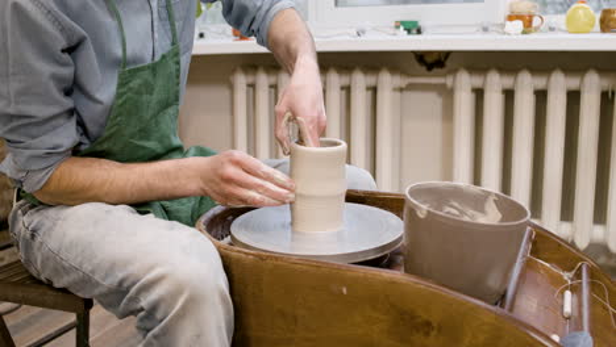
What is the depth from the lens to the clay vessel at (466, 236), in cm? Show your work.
Opposite edges: (403, 213), (518, 255)
Actual size parallel to the image plane ≈ 14.4 cm
Apparent size = √((518 − 403)² + (255 − 213)²) = 122 px
Focal length ≈ 610 px
Distance from the camera = focal length × actual size / apparent size = 610 × 14.4 / 122 = 72.0 cm
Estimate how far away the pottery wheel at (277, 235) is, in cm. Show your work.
Opposite edges: (230, 233), (402, 233)
Actual size parallel to the image plane ≈ 24.3 cm
Apparent size = 402 − 230 = 172 px
Distance from the camera = focal length × actual size / apparent size = 610 × 24.3 / 172 = 86.2 cm
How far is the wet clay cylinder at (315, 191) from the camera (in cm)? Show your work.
Opposite edges: (321, 138), (320, 232)
Actual size parallel to the image plane ≈ 13.2 cm
Apparent size = √((321 − 320)² + (232 − 138)²) = 94 px
Distance from the camera = focal length × actual size / apparent size = 610 × 13.2 / 94 = 85.7 cm
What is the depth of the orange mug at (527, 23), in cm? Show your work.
Opposite edges: (505, 20), (543, 20)
Actual size parallel to the image plane ≈ 11.2 cm
Apparent size = 543 − 505 = 38 px
Distance from the camera = focal length × actual size / apparent size = 610 × 11.2 / 38 = 179.8 cm
